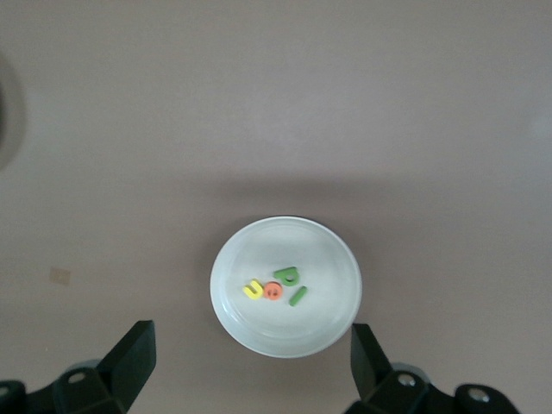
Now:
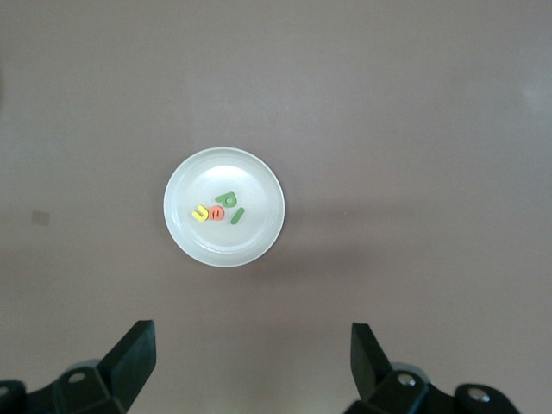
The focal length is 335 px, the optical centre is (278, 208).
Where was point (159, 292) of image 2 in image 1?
[193, 374]
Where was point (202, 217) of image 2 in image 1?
[255, 295]
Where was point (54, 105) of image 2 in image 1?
[85, 145]
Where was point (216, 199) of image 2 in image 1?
[273, 274]
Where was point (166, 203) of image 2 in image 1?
[213, 278]
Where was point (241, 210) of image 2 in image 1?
[304, 289]
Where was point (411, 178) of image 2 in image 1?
[522, 268]
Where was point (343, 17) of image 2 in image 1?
[460, 62]
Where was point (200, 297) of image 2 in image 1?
[242, 385]
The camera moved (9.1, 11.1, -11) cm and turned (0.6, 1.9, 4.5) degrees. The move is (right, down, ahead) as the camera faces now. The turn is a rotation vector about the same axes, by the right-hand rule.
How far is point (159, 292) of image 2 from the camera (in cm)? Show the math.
Match in image 1: (193, 374)
Lens distortion: small
With the camera's turn undone = (193, 374) rotated by (-0.6, -1.9, -4.5) degrees = (194, 387)
Shift in y = 387 - 292 = 95 px
Pixels from centre = 387 - 208 = 179 px
Depth = (focal length · move down - pixels from centre · move ahead) / shift = (335 · 11.1 - 179 · (-11)) / 95 = (3718.5 - (-1969)) / 95 = 5687.5 / 95 = 59.9 cm
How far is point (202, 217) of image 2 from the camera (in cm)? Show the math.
Match in image 1: (255, 295)
Lens distortion: small
With the camera's turn undone = (255, 295) rotated by (-0.6, -1.9, -4.5) degrees = (251, 301)
Shift in y = 301 - 217 = 84 px
Pixels from centre = 301 - 208 = 93 px
Depth = (focal length · move down - pixels from centre · move ahead) / shift = (335 · 11.1 - 93 · (-11)) / 84 = (3718.5 - (-1023)) / 84 = 4741.5 / 84 = 56.4 cm
